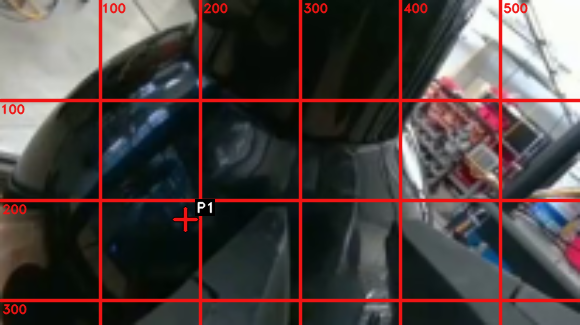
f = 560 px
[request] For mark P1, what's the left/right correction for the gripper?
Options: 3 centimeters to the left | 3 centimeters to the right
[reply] 3 centimeters to the left
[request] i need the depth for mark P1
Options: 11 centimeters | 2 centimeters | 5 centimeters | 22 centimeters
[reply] 11 centimeters
